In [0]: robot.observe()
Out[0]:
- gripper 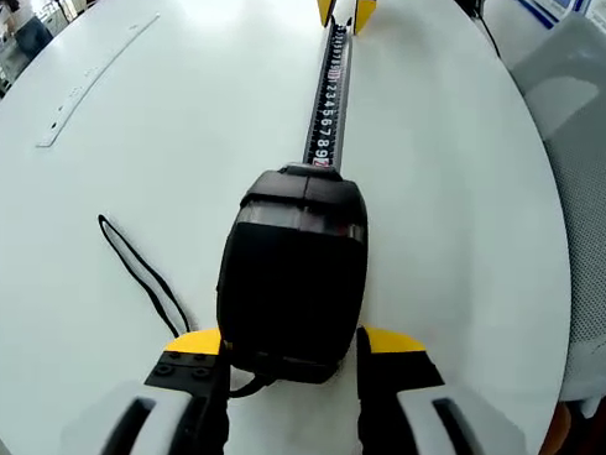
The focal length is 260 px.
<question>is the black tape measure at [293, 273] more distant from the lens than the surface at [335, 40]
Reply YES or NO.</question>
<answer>NO</answer>
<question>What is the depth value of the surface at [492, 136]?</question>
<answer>19.4 cm</answer>
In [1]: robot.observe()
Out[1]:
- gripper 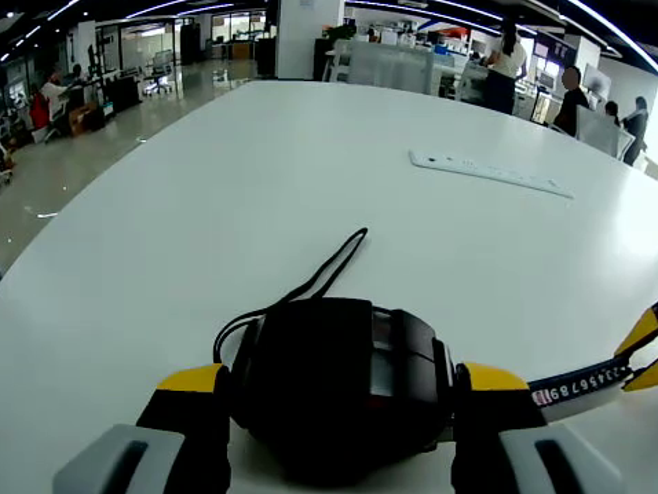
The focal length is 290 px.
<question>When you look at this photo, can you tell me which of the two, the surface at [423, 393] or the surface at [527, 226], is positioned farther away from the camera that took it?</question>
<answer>the surface at [527, 226]</answer>
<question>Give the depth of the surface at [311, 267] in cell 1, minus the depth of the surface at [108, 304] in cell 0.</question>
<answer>7.8 cm</answer>
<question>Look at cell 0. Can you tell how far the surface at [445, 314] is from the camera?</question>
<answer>14.2 cm</answer>
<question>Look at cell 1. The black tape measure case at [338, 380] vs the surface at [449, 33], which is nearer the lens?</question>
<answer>the black tape measure case at [338, 380]</answer>
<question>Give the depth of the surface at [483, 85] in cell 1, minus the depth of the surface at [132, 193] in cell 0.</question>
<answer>217.1 cm</answer>
